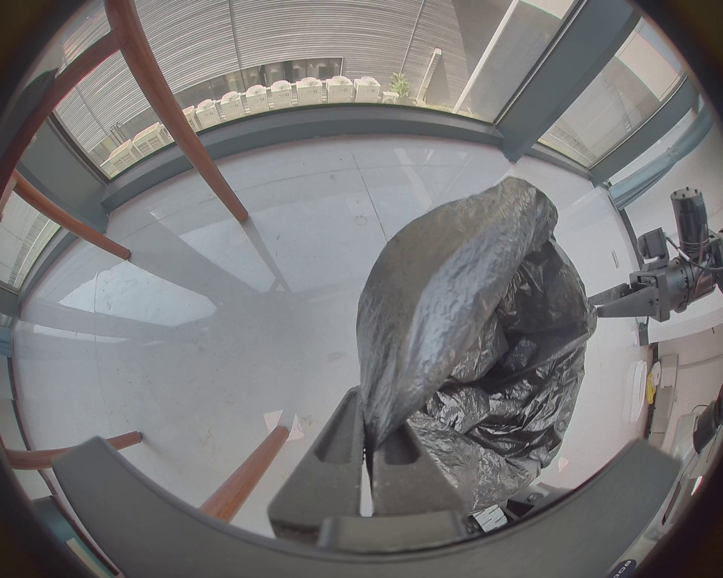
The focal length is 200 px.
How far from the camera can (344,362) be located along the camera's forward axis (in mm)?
328

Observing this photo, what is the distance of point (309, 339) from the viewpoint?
0.328m

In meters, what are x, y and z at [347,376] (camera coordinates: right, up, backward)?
(-0.024, -0.152, -0.322)

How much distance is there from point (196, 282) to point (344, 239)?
313 mm

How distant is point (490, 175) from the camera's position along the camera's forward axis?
0.529 metres

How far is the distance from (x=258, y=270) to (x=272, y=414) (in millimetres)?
261

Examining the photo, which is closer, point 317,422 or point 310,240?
point 317,422

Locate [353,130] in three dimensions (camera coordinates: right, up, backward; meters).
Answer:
(-0.021, 0.446, -0.456)

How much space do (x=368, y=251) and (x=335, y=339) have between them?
18.2cm

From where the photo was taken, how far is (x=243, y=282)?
1.091ft

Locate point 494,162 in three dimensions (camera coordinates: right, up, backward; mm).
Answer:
(493, 471, -558)

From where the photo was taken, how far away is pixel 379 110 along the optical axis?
1.483 feet

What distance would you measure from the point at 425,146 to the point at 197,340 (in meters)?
0.765

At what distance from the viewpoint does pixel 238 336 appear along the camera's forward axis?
30.8 centimetres

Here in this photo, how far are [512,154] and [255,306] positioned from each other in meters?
0.996

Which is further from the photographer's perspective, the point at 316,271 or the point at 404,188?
the point at 404,188

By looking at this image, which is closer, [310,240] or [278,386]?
[278,386]

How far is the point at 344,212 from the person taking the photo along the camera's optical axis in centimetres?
40.0

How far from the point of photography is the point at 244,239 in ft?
1.155

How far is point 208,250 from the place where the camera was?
334 mm

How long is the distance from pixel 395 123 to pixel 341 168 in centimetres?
24.3
